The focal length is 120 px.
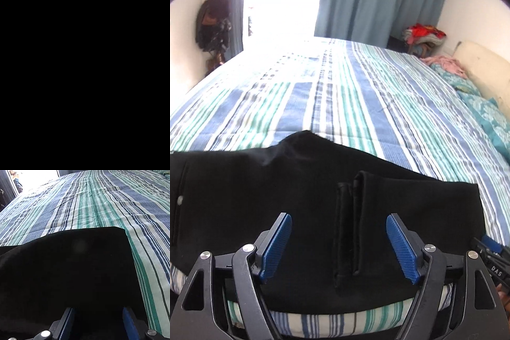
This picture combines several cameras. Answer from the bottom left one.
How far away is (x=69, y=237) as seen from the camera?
0.16 m

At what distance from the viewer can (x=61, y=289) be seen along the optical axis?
0.421 ft

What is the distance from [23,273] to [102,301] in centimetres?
11.6

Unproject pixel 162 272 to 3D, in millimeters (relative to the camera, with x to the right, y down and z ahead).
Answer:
(105, 19, 138)

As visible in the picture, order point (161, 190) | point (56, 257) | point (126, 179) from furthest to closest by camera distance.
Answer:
1. point (126, 179)
2. point (161, 190)
3. point (56, 257)

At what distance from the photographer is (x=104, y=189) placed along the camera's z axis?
1.657 feet

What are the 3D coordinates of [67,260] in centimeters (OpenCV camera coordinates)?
(-2.1, 0.7, 14.8)

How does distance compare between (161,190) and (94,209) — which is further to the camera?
(161,190)

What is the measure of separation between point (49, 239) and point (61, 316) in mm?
106

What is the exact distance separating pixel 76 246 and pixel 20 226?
329 millimetres

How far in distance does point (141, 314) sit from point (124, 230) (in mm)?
121

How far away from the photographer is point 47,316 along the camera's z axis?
0.11 meters

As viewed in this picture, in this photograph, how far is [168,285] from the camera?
4.81 inches

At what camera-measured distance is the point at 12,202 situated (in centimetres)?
102.8

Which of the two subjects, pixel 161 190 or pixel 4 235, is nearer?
pixel 4 235

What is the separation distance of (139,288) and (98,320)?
2.22 inches

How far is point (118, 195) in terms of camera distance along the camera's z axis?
40.9 cm

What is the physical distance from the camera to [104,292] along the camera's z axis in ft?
0.38

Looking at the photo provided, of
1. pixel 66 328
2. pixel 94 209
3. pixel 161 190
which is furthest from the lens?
pixel 161 190

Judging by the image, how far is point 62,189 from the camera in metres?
0.68

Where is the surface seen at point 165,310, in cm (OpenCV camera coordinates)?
(8.8, 5.7, 10.1)

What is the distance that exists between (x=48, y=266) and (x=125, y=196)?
0.39 meters

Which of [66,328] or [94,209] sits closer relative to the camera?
[66,328]
